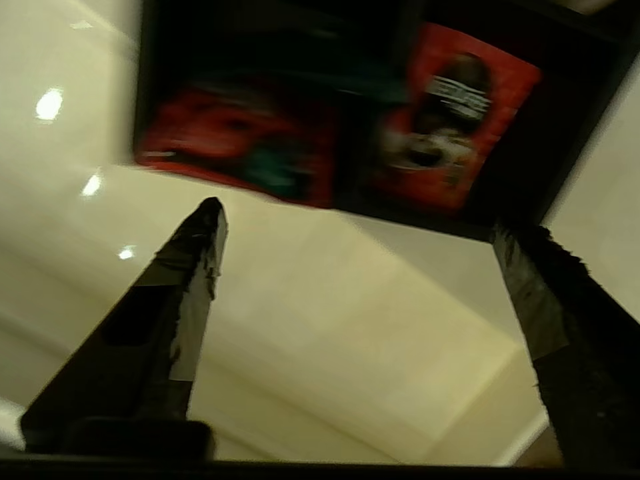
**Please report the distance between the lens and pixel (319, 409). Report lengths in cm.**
36.3 cm

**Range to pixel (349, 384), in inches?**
13.9 in

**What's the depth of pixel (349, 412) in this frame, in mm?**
365 mm

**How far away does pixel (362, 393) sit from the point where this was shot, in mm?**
358 mm

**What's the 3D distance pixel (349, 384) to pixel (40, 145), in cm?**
28.7 cm

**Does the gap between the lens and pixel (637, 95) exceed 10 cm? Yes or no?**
Yes

